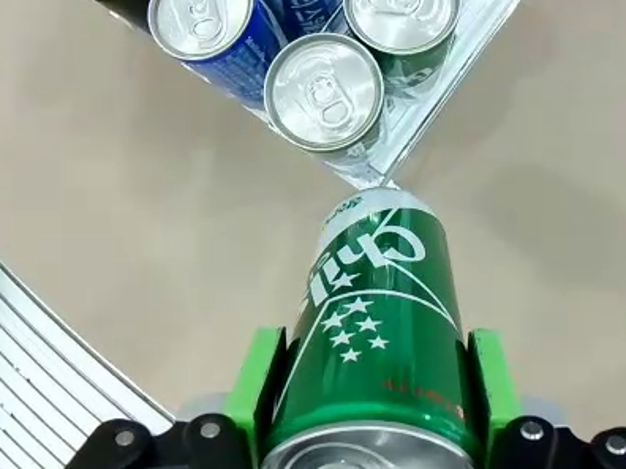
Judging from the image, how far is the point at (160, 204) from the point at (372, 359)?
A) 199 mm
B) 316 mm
B)
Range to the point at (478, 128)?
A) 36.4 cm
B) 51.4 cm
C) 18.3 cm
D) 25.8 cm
A)
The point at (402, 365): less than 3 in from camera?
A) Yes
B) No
B)
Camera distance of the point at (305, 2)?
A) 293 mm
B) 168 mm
A)
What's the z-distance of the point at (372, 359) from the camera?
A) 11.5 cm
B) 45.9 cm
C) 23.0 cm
A)
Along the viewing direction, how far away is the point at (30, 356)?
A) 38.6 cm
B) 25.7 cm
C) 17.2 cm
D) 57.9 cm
D)
